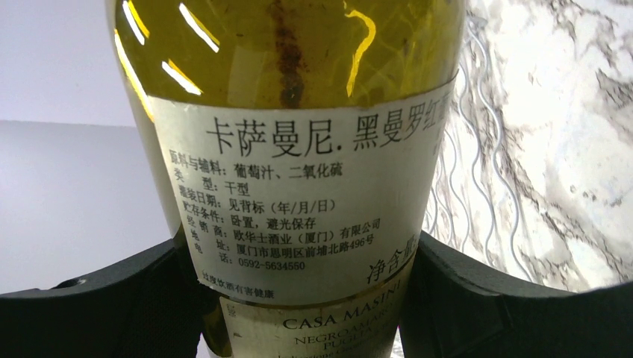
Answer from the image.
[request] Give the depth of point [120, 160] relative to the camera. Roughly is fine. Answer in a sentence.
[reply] The camera is 712 mm from point [120, 160].
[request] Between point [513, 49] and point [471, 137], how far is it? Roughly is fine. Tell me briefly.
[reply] Roughly 111 mm in a straight line.
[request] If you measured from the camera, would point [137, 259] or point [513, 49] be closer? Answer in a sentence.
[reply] Point [137, 259] is closer to the camera.
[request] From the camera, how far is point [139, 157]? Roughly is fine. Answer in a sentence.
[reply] The camera is 724 mm from point [139, 157].
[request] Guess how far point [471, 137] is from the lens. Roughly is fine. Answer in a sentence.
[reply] It's 419 mm away.
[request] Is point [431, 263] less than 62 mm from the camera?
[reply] nope
